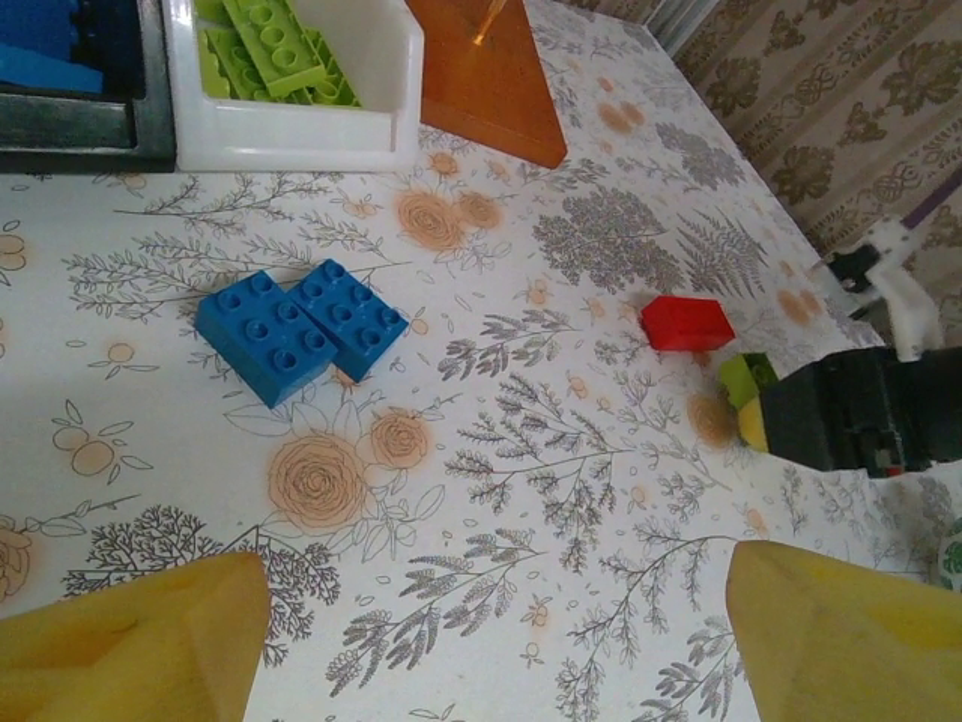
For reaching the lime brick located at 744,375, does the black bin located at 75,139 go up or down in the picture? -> Down.
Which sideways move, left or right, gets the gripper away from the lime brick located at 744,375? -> Left.
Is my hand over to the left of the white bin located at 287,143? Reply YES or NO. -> NO.
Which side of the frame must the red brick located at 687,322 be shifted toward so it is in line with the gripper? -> Left.
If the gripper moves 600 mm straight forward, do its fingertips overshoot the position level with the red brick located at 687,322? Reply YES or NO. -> YES.
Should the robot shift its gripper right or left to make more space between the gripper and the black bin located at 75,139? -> Right.
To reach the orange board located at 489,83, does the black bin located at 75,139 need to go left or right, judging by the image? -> Right.
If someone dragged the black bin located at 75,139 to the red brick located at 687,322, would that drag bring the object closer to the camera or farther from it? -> Farther.
